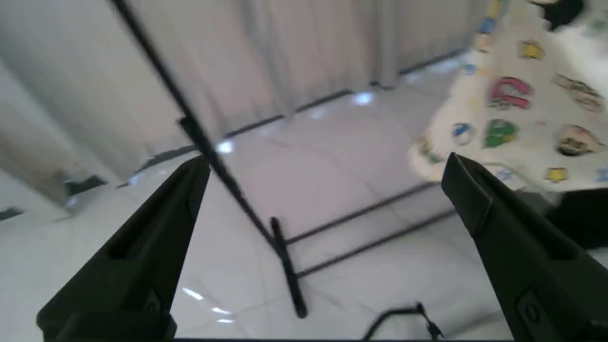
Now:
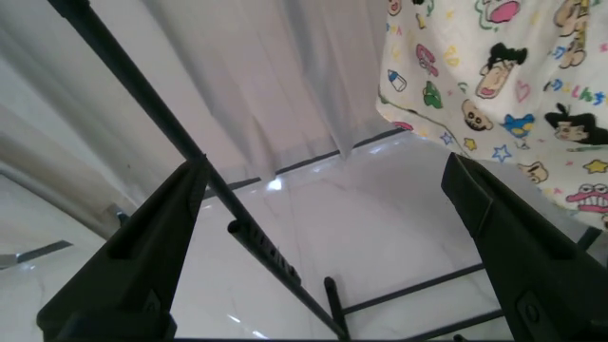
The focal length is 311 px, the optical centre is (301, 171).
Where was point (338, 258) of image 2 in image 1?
[282, 202]
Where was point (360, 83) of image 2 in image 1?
[298, 50]
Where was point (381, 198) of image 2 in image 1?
[319, 151]
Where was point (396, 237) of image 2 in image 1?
[331, 181]
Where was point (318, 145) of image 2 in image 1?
[264, 110]
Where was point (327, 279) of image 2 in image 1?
[272, 219]
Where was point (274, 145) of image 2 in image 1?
[222, 109]
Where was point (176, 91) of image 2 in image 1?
[126, 50]
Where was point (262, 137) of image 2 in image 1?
[211, 100]
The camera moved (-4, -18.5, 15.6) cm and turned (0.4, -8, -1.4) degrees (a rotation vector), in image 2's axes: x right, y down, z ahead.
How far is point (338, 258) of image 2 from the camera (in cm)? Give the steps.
In image 1: (282, 202)
Lens distortion: small
Without the rotation = (282, 202) rotated by (-0.4, 8, 1.4) degrees = (325, 204)
Parallax in y = 204 - 258 = -54 px
Pixels from centre = 204 - 171 = 33 px
Depth = (focal length * move down - pixels from centre * move ahead) / parallax = (311 * (-18.5) - 33 * 15.6) / (-54) = (-5753.5 - 514.8) / (-54) = -6268.3 / (-54) = 116.1 cm
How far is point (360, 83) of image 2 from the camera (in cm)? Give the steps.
In image 1: (298, 50)
Lens distortion: small
Without the rotation = (298, 50) rotated by (-0.4, 8, 1.4) degrees = (345, 52)
Parallax in y = 52 - 83 = -31 px
Pixels from centre = 52 - 171 = -119 px
Depth = (focal length * move down - pixels from centre * move ahead) / parallax = (311 * (-18.5) - (-119) * 15.6) / (-31) = (-5753.5 - (-1856.4)) / (-31) = -3897.1 / (-31) = 125.7 cm
